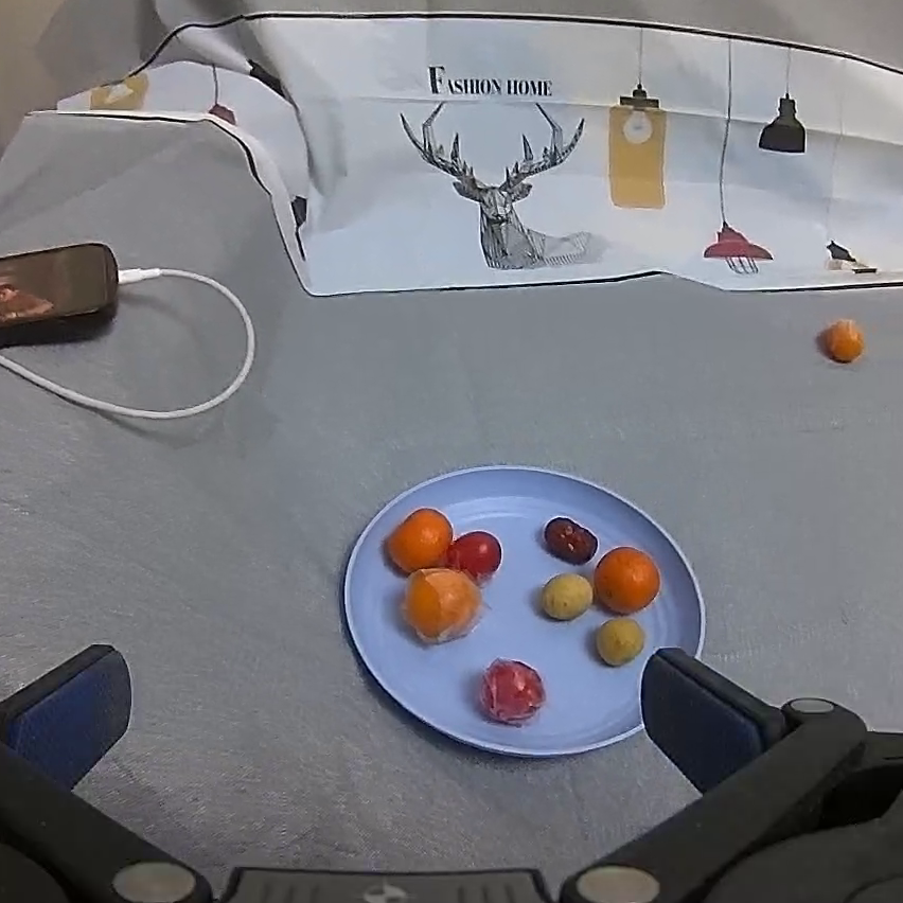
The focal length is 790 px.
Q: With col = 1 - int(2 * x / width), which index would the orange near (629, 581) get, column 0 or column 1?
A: column 0
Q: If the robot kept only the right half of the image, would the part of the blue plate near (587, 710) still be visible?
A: yes
